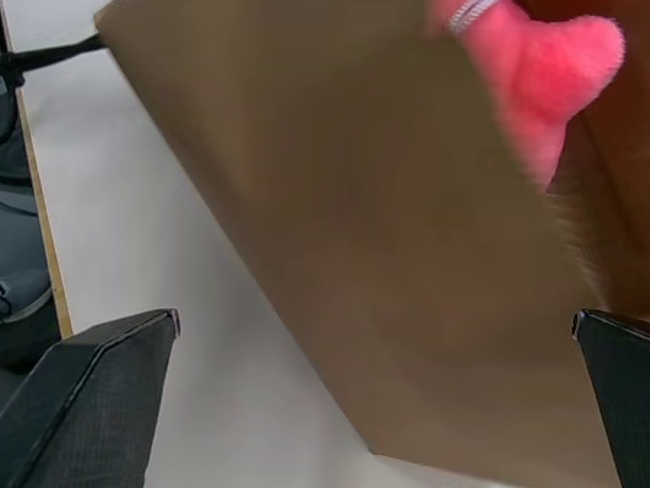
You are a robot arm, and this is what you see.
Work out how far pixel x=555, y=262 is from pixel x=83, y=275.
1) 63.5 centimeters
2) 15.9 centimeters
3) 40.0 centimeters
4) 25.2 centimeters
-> 4) 25.2 centimeters
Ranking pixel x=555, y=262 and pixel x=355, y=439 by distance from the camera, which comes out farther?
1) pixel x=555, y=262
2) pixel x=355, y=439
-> 2) pixel x=355, y=439
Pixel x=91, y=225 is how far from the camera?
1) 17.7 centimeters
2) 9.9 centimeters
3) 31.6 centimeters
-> 3) 31.6 centimeters
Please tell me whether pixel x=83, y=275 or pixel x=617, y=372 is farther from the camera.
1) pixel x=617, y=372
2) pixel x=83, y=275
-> 2) pixel x=83, y=275
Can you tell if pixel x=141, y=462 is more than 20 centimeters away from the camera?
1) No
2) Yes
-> 1) No
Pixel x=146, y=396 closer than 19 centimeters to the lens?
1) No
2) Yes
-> 2) Yes
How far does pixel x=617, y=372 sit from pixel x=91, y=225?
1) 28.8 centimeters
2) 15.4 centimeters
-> 1) 28.8 centimeters
